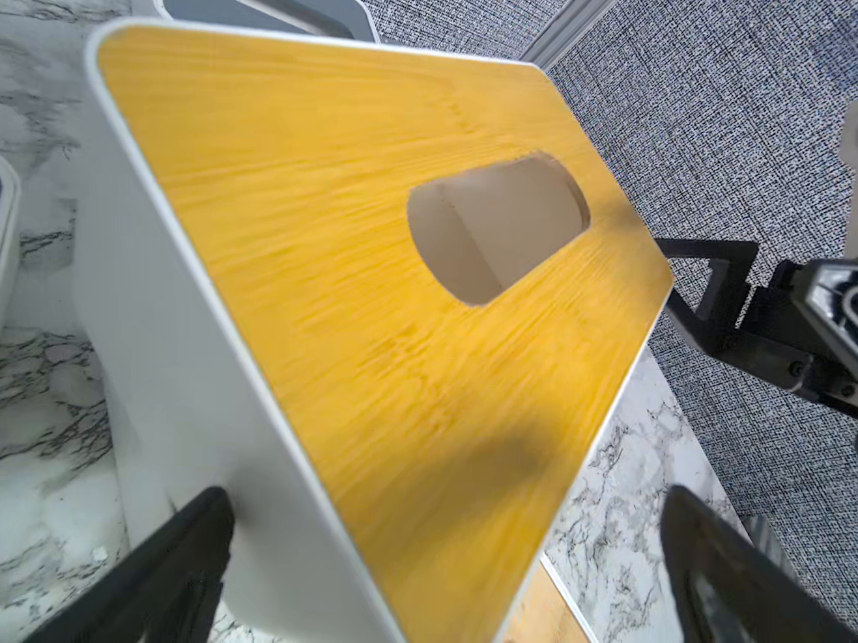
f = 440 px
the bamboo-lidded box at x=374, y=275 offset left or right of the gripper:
left: 1.4 cm
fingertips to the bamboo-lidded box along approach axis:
2.0 cm
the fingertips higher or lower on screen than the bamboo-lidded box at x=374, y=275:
lower
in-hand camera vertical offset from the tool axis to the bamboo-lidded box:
up: 4.3 cm
